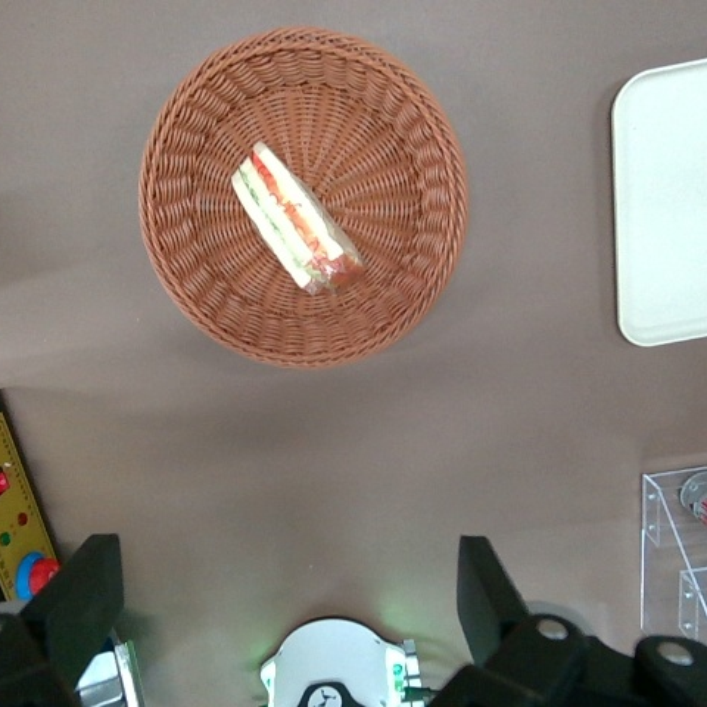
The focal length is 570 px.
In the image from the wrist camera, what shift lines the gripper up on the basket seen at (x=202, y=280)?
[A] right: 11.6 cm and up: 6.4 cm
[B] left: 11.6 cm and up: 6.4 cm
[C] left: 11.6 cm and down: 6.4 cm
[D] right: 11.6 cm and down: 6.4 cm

B

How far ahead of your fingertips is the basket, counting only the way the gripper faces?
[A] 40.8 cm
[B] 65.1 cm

A

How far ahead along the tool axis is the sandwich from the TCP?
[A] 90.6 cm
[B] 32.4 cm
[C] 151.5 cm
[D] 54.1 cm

B

